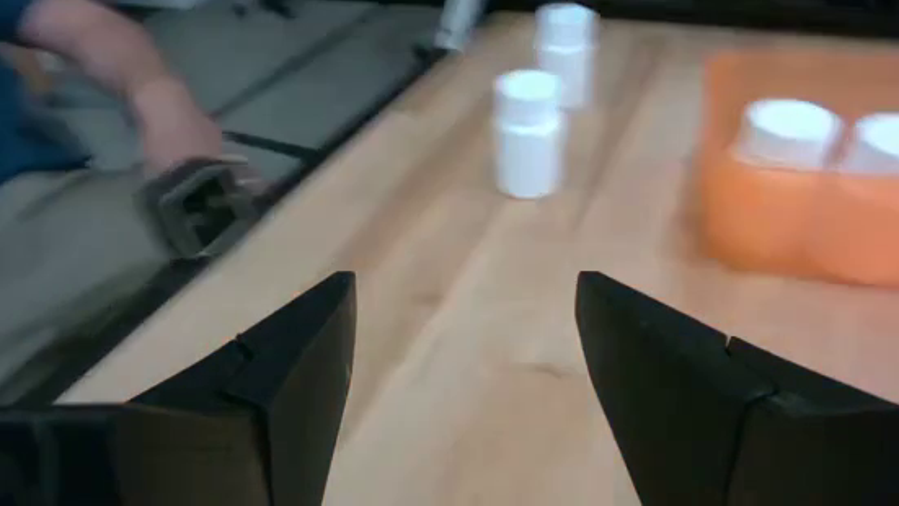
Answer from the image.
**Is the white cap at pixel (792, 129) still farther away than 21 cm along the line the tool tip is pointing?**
nope

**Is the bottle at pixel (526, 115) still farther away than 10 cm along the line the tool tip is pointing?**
yep

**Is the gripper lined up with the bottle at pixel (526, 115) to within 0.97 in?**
nope

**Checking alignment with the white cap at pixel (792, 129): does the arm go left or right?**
Right, judging by the image.

